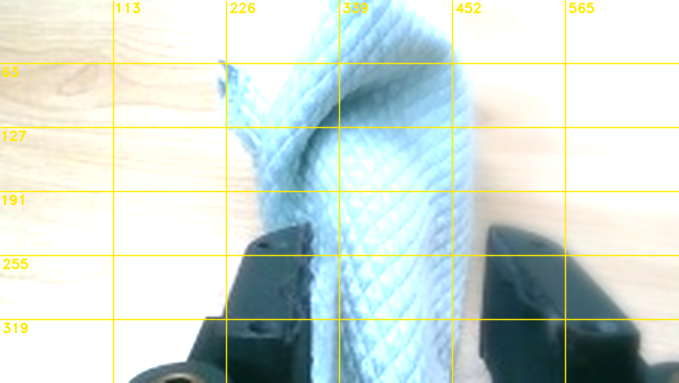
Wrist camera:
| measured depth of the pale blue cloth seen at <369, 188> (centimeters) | 10 |
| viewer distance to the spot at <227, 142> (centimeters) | 18 |
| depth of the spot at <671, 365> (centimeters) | 7 |
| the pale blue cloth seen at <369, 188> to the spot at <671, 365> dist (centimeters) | 5 |
